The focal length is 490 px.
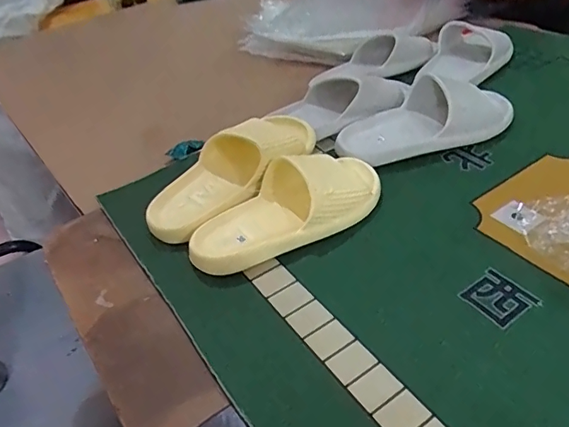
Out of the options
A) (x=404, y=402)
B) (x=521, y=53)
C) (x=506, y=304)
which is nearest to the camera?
(x=404, y=402)

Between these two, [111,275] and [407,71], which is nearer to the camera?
[111,275]

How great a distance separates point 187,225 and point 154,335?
5.74 inches

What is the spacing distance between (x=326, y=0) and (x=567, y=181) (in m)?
0.734

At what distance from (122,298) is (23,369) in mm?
351

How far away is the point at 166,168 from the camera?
70.8 cm

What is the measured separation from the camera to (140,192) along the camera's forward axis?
67.0 centimetres

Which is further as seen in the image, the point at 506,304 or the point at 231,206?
the point at 231,206

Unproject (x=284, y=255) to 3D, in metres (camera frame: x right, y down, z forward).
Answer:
(0.000, 0.047, 0.541)

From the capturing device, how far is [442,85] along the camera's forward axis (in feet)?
2.260

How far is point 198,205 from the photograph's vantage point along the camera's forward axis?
571mm

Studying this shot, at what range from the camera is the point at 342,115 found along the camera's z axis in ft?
2.324

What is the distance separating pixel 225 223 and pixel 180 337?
162 mm

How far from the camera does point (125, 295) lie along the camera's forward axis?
0.526m

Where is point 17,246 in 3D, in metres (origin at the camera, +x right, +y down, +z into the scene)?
(-0.521, 0.063, 0.950)

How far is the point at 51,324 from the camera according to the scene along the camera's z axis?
785 millimetres

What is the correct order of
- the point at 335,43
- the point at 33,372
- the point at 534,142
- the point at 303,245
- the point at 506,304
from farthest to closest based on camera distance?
the point at 335,43 → the point at 33,372 → the point at 534,142 → the point at 303,245 → the point at 506,304

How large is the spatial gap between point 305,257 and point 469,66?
21.00 inches

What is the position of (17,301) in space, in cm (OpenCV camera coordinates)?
(-44.5, 14.7, 81.1)

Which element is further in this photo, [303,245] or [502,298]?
[303,245]

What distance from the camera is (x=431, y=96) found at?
0.713 metres

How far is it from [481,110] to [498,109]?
30 mm

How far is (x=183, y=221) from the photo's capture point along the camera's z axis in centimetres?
55.8
